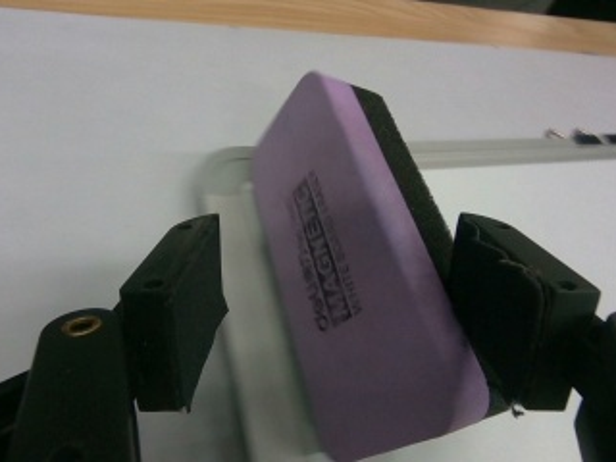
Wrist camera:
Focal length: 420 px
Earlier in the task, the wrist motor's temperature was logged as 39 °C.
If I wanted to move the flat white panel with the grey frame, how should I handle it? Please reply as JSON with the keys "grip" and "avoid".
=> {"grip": "hold it by the frame on opposite sides and keep it level", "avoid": "scratching the white surface or letting loose items slide off"}
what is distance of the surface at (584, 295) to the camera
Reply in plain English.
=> In camera coordinates, the surface at (584, 295) has a depth of 6.8cm.
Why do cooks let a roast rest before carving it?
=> So it keeps more of its juices
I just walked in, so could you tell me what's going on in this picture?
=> A black robot gripper is positioned around a purple whiteboard eraser with a dark felt side. Beneath it is a white board with a pale grey frame and a rounded corner, lying on a white surface. A strip of light wood runs along the top of the view.
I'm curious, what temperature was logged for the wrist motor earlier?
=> The wrist motor was logged at 39 °C.
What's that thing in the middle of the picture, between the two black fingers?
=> It is a purple magnetic whiteboard eraser.
